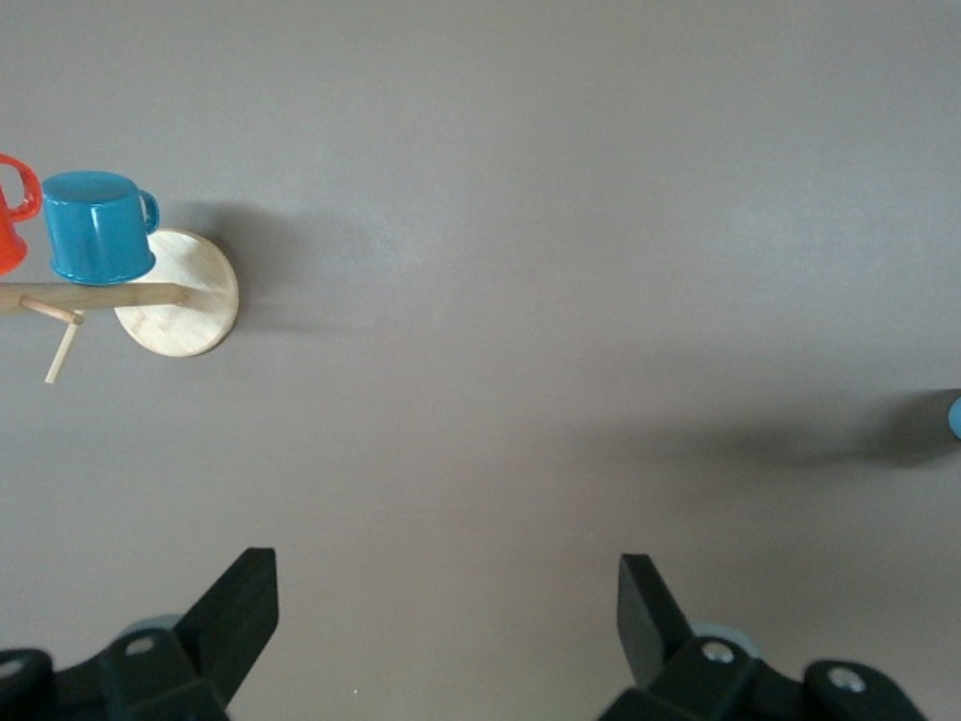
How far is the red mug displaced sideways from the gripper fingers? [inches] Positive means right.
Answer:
-11.1
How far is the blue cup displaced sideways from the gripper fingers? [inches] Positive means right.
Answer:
-11.2
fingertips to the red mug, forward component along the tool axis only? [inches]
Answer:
7.9
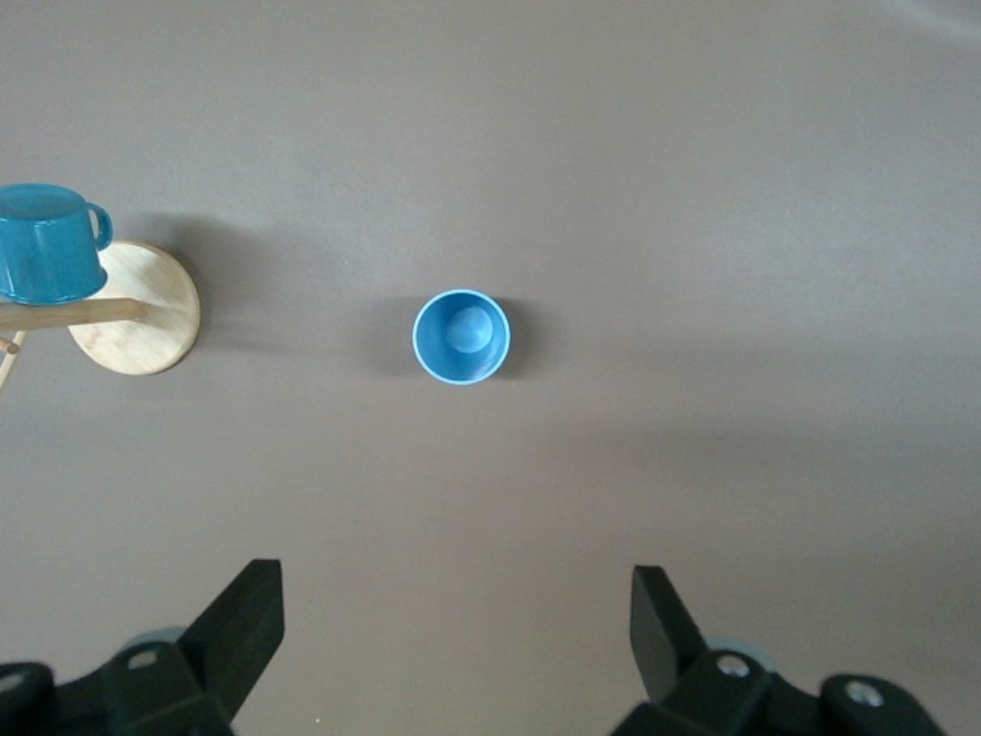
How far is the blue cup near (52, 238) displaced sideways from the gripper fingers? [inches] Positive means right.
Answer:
-12.3
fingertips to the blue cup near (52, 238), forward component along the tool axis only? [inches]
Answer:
10.9
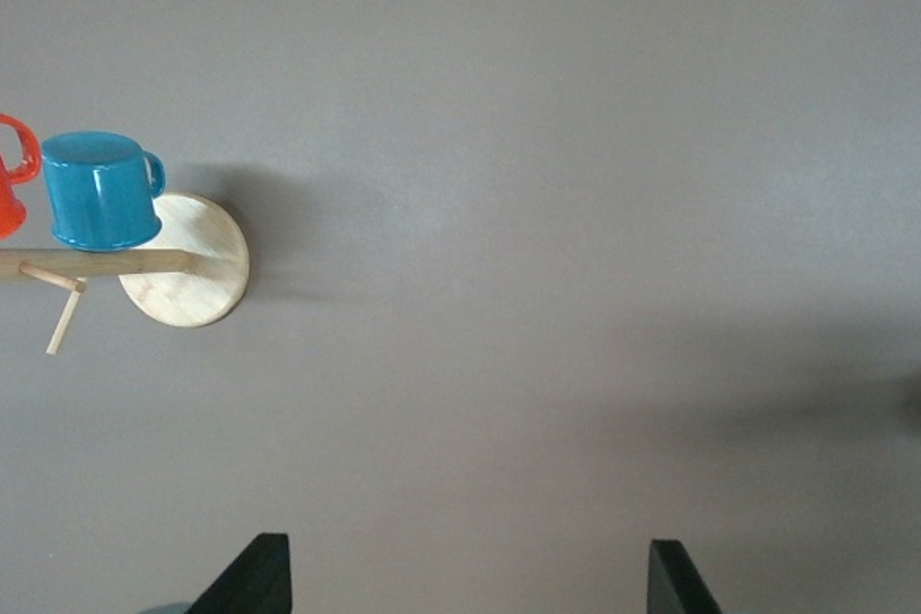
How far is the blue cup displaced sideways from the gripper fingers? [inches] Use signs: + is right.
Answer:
-11.2
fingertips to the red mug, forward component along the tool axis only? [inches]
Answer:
7.9
